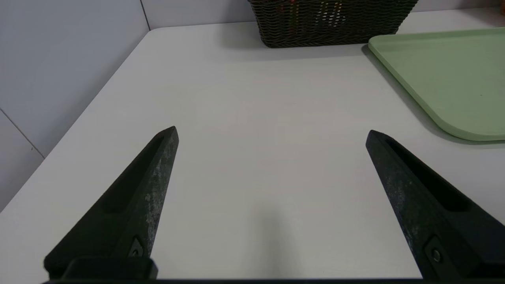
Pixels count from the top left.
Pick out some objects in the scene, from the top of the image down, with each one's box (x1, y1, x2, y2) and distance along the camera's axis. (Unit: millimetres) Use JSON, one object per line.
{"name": "black wicker basket", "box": [249, 0, 417, 47], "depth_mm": 412}
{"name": "green tray", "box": [369, 28, 505, 141], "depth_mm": 338}

